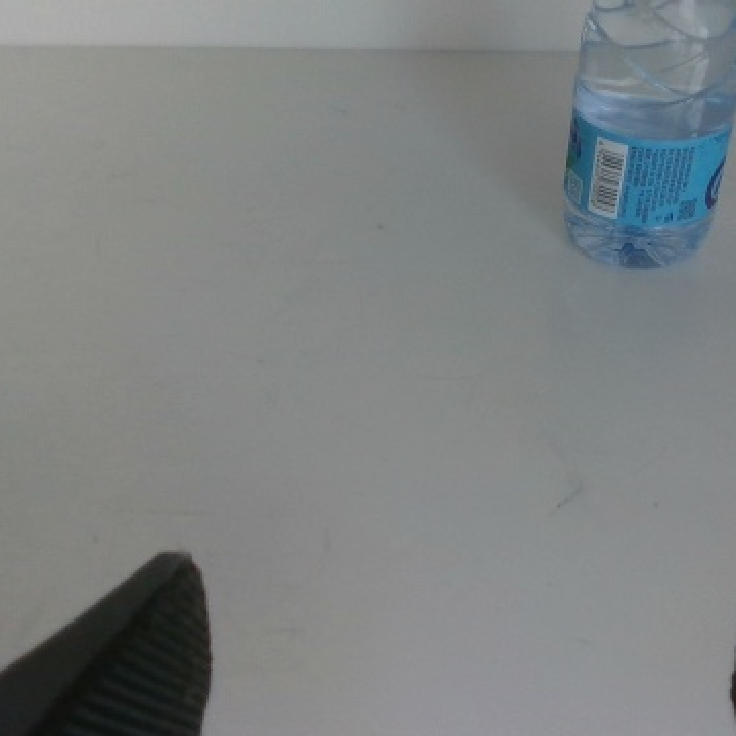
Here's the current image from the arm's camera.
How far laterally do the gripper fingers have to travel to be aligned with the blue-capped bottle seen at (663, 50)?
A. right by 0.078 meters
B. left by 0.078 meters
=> A
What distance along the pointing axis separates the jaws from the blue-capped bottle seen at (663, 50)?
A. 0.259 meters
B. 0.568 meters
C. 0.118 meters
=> A
